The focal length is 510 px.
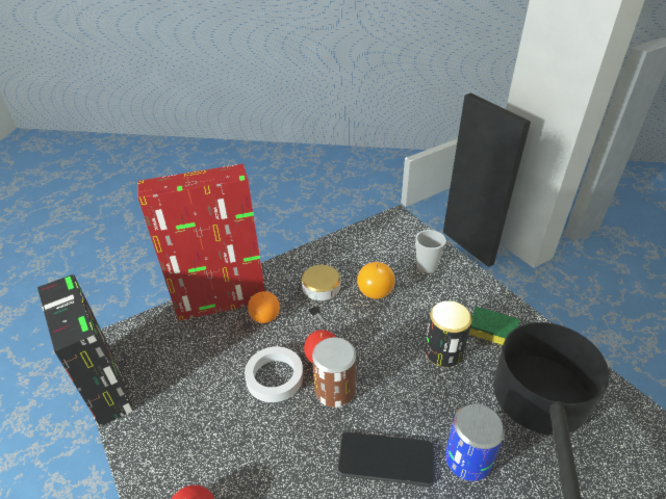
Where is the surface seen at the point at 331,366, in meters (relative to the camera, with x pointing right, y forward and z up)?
(-0.003, 0.831, -0.192)

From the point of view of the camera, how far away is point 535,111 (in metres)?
2.052

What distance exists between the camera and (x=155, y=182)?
88.7 centimetres

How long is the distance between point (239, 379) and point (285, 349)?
10.1 cm

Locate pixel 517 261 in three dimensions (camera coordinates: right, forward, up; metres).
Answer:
(0.886, 2.426, -0.057)

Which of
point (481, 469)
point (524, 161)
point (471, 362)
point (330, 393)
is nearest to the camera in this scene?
point (481, 469)

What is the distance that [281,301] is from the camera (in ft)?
3.587

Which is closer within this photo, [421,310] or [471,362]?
[471,362]

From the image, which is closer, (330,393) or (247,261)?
(330,393)

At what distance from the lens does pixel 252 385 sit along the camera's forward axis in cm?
90.7

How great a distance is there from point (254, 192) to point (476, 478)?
7.650 ft

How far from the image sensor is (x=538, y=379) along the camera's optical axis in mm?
927

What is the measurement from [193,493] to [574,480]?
52.7 centimetres

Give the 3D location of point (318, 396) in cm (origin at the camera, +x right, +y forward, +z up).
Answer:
(-2.5, 89.4, -26.0)

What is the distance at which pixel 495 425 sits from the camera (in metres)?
0.745

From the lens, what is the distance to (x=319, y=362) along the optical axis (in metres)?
0.837

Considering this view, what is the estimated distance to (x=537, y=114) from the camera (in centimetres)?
204.9

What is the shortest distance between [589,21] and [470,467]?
1617 mm

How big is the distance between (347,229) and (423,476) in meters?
0.644

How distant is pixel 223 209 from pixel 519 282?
5.814 ft

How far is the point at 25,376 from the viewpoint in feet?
6.487

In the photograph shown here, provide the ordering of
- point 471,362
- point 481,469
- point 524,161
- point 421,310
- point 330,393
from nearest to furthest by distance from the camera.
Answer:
1. point 481,469
2. point 330,393
3. point 471,362
4. point 421,310
5. point 524,161

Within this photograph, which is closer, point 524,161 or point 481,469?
point 481,469
